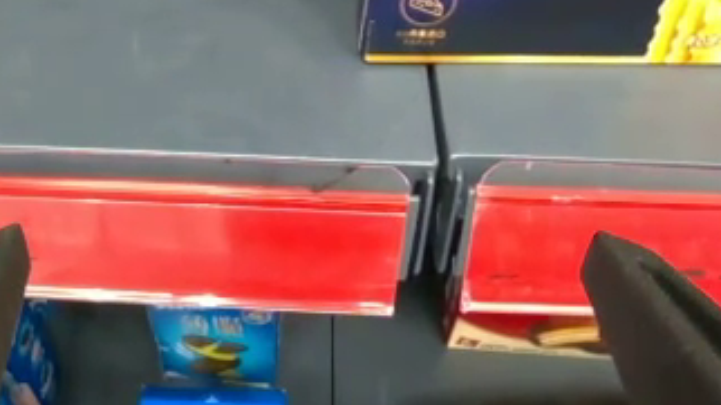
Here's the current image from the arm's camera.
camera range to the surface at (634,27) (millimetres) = 243
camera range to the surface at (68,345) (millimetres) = 597
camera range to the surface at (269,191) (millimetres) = 211
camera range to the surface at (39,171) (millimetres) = 208
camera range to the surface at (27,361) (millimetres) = 512
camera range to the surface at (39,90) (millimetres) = 224
